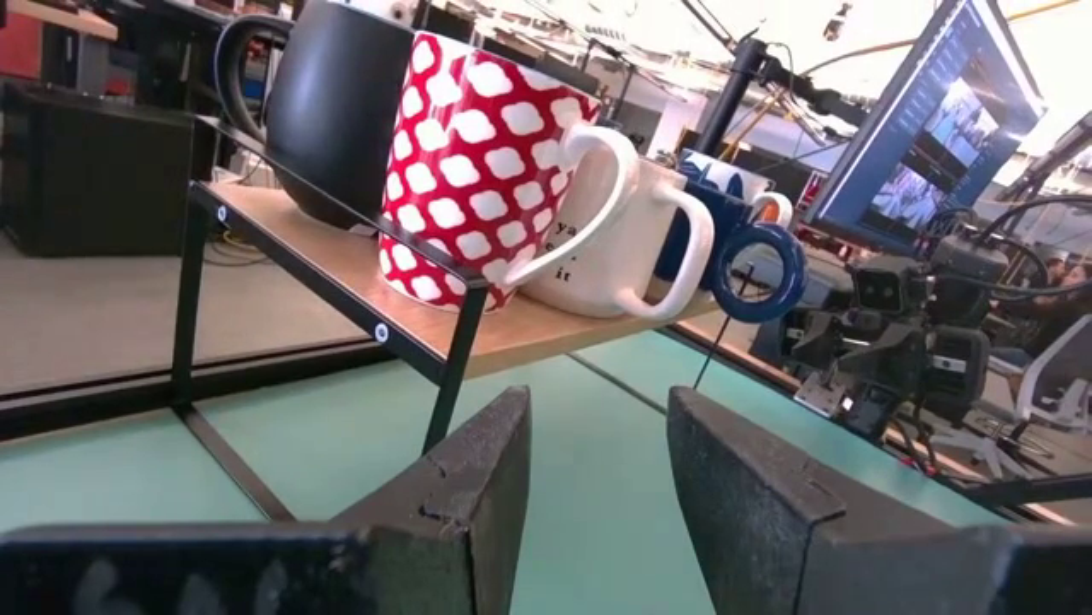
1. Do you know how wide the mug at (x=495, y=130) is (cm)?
9.7 cm
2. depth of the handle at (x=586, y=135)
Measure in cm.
21.9 cm
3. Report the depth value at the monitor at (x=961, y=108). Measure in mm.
1040 mm
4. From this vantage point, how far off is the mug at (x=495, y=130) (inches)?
8.2 in
